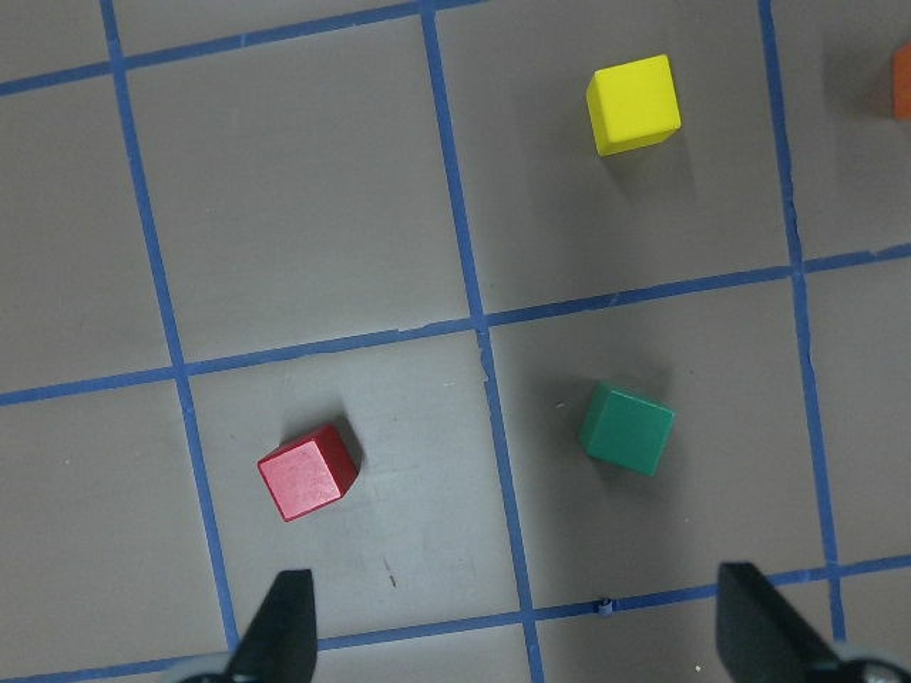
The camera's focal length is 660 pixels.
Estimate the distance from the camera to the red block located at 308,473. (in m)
Roughly 0.470m.
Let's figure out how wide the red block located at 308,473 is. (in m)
0.064m, roughly.
